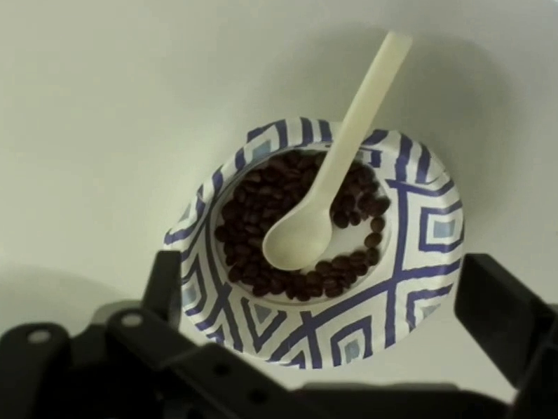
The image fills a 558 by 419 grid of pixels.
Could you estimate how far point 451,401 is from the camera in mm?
97

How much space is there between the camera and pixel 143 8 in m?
0.230

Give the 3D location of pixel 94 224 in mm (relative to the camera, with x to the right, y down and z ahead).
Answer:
(-104, 9, 280)

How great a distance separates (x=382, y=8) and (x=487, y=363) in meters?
0.247

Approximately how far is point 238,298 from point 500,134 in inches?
6.43

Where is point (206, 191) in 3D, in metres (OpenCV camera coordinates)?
(-0.034, -0.008, 0.237)

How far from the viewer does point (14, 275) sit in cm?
29.1

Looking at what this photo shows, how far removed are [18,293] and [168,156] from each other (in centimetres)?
13.1

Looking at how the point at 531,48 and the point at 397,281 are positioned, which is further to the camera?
the point at 397,281

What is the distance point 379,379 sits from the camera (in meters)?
0.362

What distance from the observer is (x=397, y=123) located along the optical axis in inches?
10.64

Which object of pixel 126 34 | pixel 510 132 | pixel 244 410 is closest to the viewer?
pixel 244 410

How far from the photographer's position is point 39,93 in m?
0.242

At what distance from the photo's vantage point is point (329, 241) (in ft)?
0.932

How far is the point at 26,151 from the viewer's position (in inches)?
10.04

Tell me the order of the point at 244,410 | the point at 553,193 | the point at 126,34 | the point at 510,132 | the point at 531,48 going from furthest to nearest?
the point at 553,193, the point at 510,132, the point at 531,48, the point at 126,34, the point at 244,410

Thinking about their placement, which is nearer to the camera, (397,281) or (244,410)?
(244,410)

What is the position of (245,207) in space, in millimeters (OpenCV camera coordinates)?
(-18, -1, 275)

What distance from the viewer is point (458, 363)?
360mm

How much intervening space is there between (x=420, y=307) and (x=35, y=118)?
0.222 m
